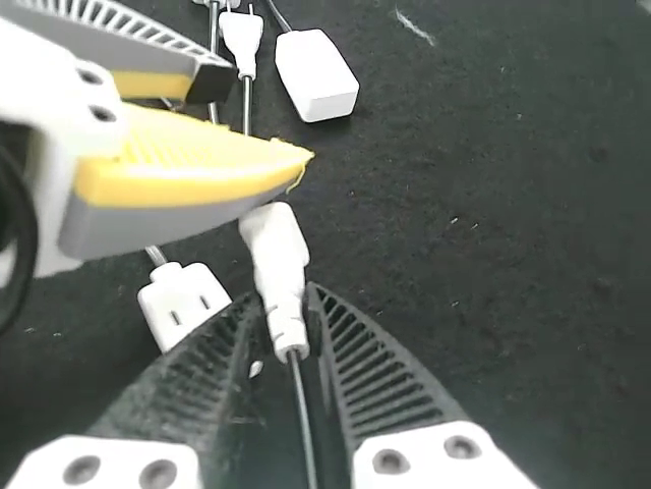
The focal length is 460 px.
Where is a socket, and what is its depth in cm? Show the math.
Location: (181, 302)
Edges: (146, 321), (211, 272)
Size in the image = sqrt((211 - 146)**2 + (321 - 272)**2) = 81 px
Actual size ~ 3.0 cm
Depth = focal length * actual size / size in the image = 460 * 3.0 / 81 = 17.0 cm
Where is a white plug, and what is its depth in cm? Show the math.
Location: (277, 267)
Edges: (256, 289), (304, 275)
Size in the image = sqrt((304 - 256)**2 + (289 - 275)**2) = 50 px
Actual size ~ 1.4 cm
Depth = focal length * actual size / size in the image = 460 * 1.4 / 50 = 12.9 cm
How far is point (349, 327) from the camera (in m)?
0.11
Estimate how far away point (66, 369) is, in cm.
17.7
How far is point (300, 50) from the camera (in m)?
0.24
